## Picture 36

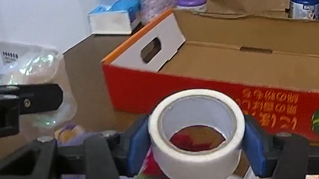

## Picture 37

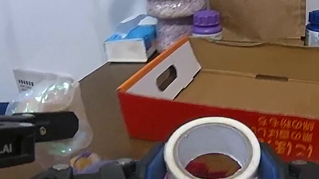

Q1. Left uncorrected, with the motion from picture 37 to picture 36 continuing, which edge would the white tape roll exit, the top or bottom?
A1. Top.

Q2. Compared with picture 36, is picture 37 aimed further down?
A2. No.

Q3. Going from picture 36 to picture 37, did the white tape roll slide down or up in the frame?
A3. Down.

